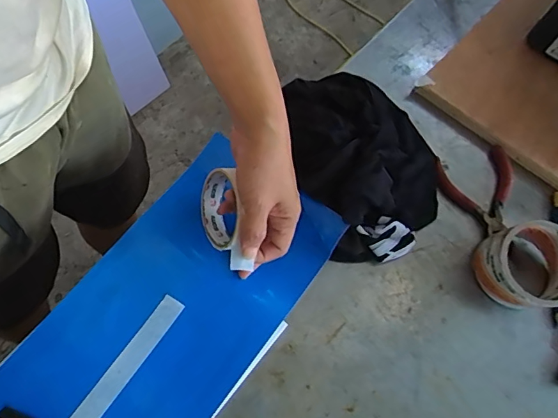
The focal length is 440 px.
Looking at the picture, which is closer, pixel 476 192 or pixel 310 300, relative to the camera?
pixel 310 300

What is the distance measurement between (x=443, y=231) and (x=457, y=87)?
19.6 cm

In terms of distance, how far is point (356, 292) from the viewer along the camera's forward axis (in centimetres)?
49.9

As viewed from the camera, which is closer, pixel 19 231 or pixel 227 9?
pixel 227 9

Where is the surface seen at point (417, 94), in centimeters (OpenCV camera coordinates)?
(17.8, -15.1, 60.6)

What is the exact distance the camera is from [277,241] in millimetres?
451

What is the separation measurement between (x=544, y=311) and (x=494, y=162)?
18.0 cm

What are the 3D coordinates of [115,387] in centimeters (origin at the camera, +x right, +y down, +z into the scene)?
(-16.5, 18.0, 43.2)

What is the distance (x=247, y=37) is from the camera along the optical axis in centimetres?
36.2

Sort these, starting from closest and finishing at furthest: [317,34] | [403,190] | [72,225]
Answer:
[403,190]
[72,225]
[317,34]

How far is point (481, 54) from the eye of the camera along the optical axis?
2.073ft

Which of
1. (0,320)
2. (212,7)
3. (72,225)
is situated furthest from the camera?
(72,225)

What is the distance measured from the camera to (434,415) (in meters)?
0.457

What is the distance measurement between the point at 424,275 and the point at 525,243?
11.9 cm

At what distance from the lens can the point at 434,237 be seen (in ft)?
1.734

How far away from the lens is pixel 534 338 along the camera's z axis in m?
0.499

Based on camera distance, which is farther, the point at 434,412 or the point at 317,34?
the point at 317,34

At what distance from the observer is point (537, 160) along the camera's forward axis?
56.1cm

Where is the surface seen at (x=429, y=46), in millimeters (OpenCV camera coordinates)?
(203, -224, 633)

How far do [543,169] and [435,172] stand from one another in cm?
12.3

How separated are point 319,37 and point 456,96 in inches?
44.72

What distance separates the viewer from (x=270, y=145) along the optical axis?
39.5cm

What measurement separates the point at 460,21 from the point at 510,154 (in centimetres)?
22.8
